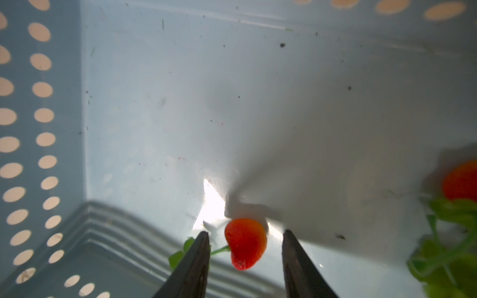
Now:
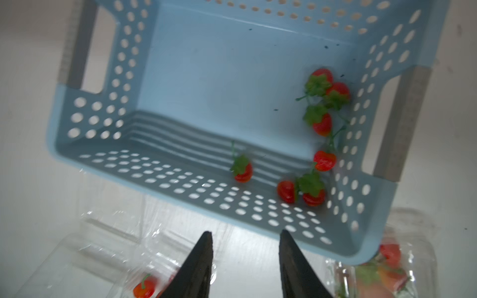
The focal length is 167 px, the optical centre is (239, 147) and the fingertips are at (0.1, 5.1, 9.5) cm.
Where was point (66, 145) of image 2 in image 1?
out of view
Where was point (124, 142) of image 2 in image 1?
[74, 255]
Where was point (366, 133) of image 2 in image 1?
out of view
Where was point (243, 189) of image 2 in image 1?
out of view
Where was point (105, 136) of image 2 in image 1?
[31, 273]
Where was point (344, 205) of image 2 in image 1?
out of view
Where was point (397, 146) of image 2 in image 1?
out of view
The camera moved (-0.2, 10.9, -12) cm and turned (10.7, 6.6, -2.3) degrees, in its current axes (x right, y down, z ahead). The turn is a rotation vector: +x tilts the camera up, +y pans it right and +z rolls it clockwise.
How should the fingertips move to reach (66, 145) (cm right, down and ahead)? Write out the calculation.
Match in image 1: out of view, so can't triangulate
Depth by eye ~ 16.5 cm
Right of the camera = (x - centre x) * depth / focal length = (66 - 239) * 16.5 / 167 = -17.1 cm
Down from the camera = (y - centre y) * depth / focal length = (145 - 147) * 16.5 / 167 = -0.2 cm
Offset = (right, down, depth) - fingertips = (-17.1, -0.2, 16.5) - (0.1, 5.1, 9.5) = (-17.2, -5.3, 7.0) cm
Would the fingertips close on that exact spot? no
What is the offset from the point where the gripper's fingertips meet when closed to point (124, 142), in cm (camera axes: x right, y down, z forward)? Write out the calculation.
Match in image 1: (74, 255)
Lens distortion: small
With the camera's turn undone = (74, 255) rotated by (-10.7, -6.6, 2.3) degrees = (-11, 319)
Shift in y = 319 - 142 = 177 px
Pixels from centre = 319 - 147 = 172 px
Depth = (focal length * move down - pixels from centre * move ahead) / shift = (167 * 10.9 - 172 * (-12)) / 177 = (1820.3 - (-2064)) / 177 = 3884.3 / 177 = 21.9 cm
Right of the camera = (x - centre x) * depth / focal length = (124 - 239) * 21.9 / 167 = -15.1 cm
Down from the camera = (y - centre y) * depth / focal length = (142 - 147) * 21.9 / 167 = -0.7 cm
Offset = (right, down, depth) - fingertips = (-15.1, -0.7, 21.9) - (0.1, 5.1, 9.5) = (-15.2, -5.8, 12.4) cm
Would the fingertips close on that exact spot? no
